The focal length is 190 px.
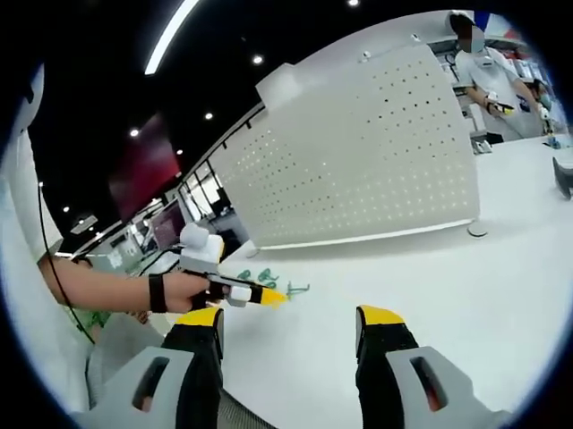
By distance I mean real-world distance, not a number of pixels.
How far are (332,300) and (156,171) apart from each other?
2.889ft

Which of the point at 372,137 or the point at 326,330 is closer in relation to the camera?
the point at 326,330

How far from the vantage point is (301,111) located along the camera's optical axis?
1.209 feet

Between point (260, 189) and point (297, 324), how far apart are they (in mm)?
392

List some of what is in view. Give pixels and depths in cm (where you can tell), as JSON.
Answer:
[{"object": "table", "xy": [466, 286]}, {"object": "hooks", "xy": [265, 275], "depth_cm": 47.7}]

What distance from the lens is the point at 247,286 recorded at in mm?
282

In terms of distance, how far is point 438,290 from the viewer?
0.648ft

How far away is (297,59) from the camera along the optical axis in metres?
2.233

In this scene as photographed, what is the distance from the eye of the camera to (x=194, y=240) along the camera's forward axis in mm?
261

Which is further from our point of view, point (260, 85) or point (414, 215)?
point (260, 85)

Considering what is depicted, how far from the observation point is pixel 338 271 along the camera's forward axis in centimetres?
37.5

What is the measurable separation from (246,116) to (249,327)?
174.29 inches

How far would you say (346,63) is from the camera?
1.935 m

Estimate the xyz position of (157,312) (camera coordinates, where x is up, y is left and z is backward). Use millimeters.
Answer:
(-137, 197, -207)

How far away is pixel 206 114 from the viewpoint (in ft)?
10.775

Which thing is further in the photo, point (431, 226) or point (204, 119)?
point (204, 119)

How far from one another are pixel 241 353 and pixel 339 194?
38.5 centimetres

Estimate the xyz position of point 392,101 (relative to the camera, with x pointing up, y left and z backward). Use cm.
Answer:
(22.1, -19.0, -26.0)
